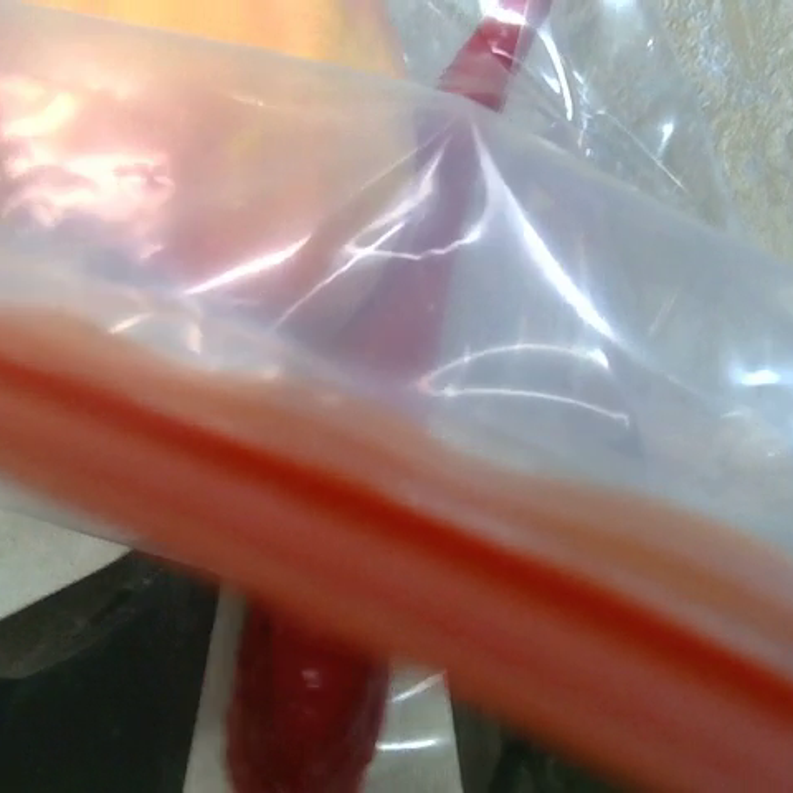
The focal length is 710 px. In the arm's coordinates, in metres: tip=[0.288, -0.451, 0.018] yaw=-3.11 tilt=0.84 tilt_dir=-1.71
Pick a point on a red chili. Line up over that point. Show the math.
Red chili: pixel (306, 714)
Going straight down, the gripper lands at: (320, 511)
Error right in the image ≈ -0.005 m
Error up in the image ≈ -0.037 m
Image right, in the arm's axes = (cos(yaw), sin(yaw)) = (cos(-3.11), sin(-3.11)) = (-1.000, -0.032)
Image up, in the arm's axes = (-sin(yaw), cos(yaw)) = (0.032, -1.000)
Move = error right × image right + error up × image up = -0.005 × (-1.000, -0.032) + (-0.037) × (0.032, -1.000) = (0.004, 0.037) m
New position = tip + move = (0.288, -0.451) + (0.004, 0.037) = (0.292, -0.414) m
Distance to move = √(0.004² + 0.037²) = 0.037 m
Lined up to begin with (within 0.02 m)? 0.037 ≥ 0.02, so no
